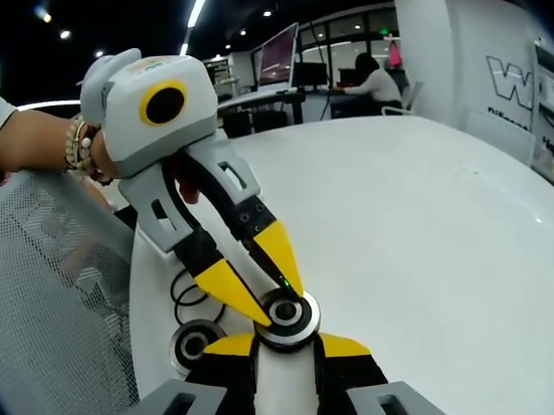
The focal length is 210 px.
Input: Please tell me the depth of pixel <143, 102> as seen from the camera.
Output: About 0.076 meters.
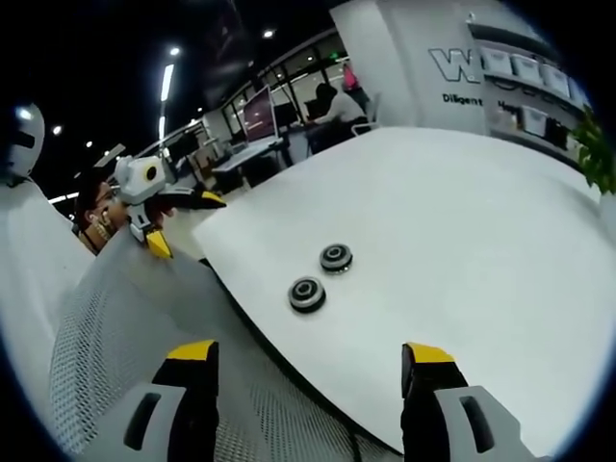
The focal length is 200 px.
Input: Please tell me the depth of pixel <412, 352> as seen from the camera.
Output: About 0.087 meters.
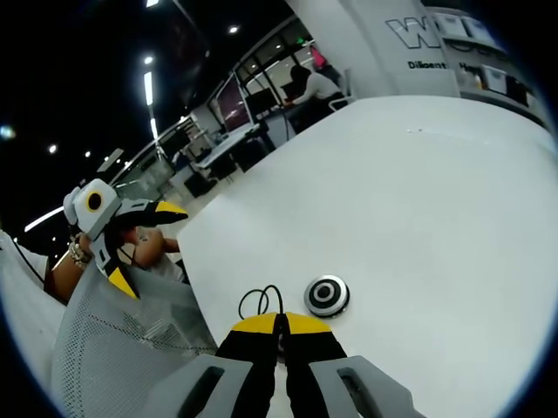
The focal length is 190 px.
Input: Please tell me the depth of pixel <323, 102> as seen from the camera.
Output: About 1.735 meters.
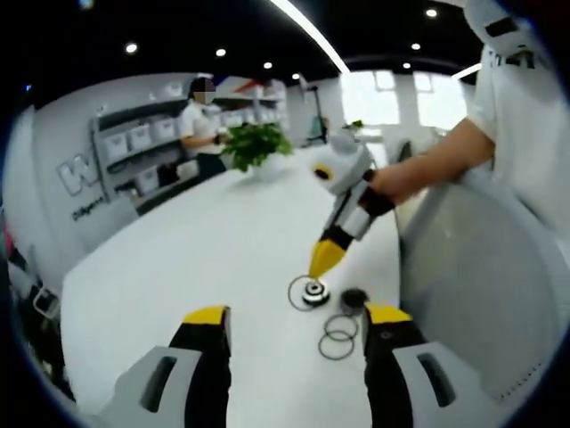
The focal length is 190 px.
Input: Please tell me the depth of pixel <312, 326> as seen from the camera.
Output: About 0.228 meters.
